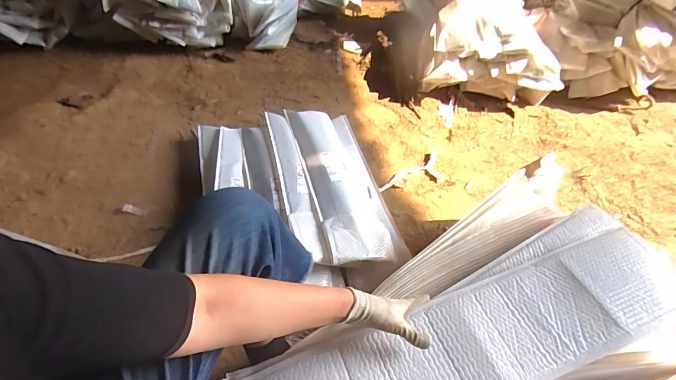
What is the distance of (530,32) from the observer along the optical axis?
1.235 m

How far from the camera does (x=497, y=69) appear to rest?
1.284m

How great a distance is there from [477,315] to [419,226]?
1.450 ft

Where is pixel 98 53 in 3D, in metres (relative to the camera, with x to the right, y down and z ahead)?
(-1.047, -0.595, 1.568)

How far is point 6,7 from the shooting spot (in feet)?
4.745

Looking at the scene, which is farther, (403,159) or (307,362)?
(403,159)

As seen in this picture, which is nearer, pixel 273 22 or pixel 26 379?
pixel 26 379

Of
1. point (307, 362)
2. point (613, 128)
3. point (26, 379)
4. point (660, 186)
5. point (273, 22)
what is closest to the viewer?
point (26, 379)

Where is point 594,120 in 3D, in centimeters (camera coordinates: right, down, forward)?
(93.2, -25.5, 130.7)

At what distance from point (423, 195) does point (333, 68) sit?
72.8cm

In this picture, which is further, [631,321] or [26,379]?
[631,321]

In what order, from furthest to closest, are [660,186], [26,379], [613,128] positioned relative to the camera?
1. [613,128]
2. [660,186]
3. [26,379]

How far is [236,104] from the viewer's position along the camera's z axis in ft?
4.469

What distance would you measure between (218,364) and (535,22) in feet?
4.932

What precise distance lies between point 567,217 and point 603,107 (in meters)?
0.863

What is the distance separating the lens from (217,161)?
1086 mm

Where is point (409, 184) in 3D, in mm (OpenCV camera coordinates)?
(228, -18, 1139)

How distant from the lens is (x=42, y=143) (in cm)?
118.7

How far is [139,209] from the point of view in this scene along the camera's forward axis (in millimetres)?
1061

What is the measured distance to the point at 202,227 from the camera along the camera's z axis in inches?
18.13

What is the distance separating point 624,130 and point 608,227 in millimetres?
767

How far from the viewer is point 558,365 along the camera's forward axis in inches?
22.03

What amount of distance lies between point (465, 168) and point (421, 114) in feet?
0.940
